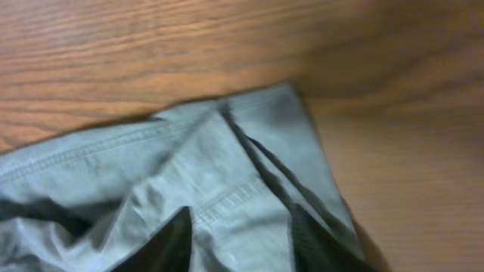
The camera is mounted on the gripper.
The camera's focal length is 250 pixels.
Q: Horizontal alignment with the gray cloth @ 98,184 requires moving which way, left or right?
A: From what I can see, left.
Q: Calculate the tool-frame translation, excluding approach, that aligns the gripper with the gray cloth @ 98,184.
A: You'd move 126 millimeters to the left and 59 millimeters down.
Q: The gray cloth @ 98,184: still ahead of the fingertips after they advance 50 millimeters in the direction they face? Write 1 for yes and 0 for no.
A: 1
